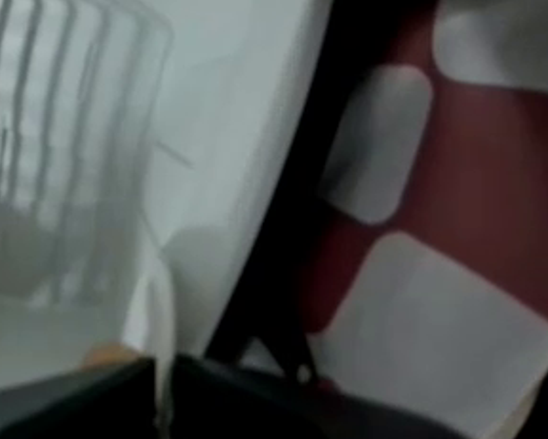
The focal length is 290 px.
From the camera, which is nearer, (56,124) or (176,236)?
(176,236)

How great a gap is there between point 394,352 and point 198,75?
18.8 cm

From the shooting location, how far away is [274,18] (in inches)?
4.58

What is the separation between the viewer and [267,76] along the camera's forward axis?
0.389 feet

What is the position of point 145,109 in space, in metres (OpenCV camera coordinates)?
(-0.120, -0.112, 0.253)

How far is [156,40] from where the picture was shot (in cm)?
23.3

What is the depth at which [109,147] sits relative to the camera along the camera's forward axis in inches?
9.76

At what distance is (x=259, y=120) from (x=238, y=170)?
0.077ft

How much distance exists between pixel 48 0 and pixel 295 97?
0.828 feet

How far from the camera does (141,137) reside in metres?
0.26

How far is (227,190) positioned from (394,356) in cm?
9.9

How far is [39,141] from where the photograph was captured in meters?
0.21

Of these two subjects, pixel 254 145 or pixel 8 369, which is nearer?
pixel 254 145

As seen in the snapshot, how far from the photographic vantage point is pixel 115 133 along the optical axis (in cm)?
24.6

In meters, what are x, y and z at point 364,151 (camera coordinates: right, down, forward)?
(0.043, -0.031, 0.141)

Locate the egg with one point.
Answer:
(105, 354)

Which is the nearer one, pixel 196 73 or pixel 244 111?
pixel 244 111

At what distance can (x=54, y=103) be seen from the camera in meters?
0.20
